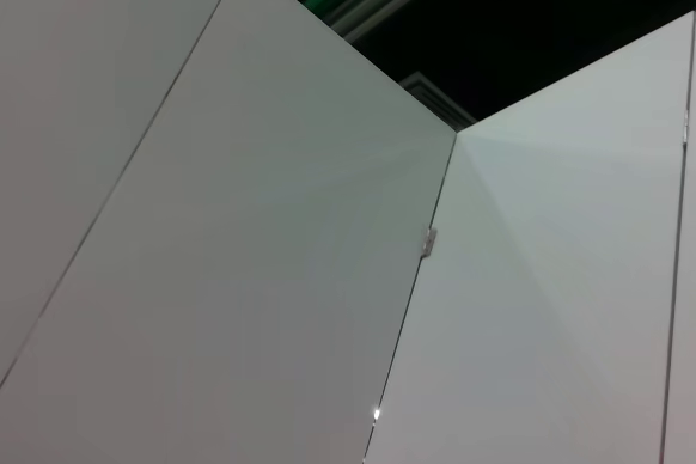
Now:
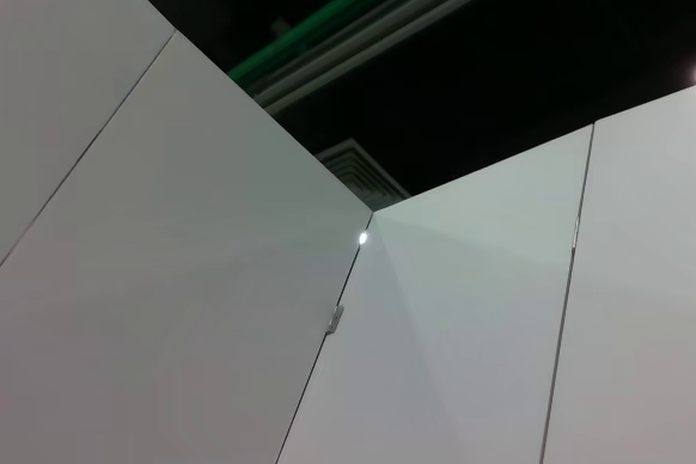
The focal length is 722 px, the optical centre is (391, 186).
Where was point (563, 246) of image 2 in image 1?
[673, 142]
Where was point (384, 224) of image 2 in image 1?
[470, 143]
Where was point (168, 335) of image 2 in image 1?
[269, 264]
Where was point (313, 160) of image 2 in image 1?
[394, 85]
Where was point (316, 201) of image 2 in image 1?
[398, 125]
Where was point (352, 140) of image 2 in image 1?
[419, 73]
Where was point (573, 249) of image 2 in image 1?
[684, 144]
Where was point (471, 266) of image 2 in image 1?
[570, 174]
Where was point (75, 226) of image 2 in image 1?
[170, 162]
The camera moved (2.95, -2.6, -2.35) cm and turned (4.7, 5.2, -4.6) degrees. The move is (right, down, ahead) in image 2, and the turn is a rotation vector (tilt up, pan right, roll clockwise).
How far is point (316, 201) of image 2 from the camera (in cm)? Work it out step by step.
In image 1: (398, 125)
Lens distortion: small
Without the rotation = (398, 125) rotated by (-4.7, -5.2, 4.6) degrees = (335, 182)
Parallax in x = 335 - 316 = 19 px
Pixels from centre = 335 - 391 = -56 px
Depth = (focal length × move right - pixels from centre × move ahead) / parallax = (722 × 2.95 - (-56) × (-2.35)) / 19 = (2129.9 - 131.6) / 19 = 1998.3 / 19 = 105.2 cm
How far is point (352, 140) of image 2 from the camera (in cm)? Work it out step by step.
In image 1: (419, 73)
Lens distortion: small
Without the rotation = (419, 73) rotated by (-4.7, -5.2, 4.6) degrees = (360, 133)
Parallax in x = 360 - 352 = 8 px, too small to triangulate
Depth ≈ 305.4 cm
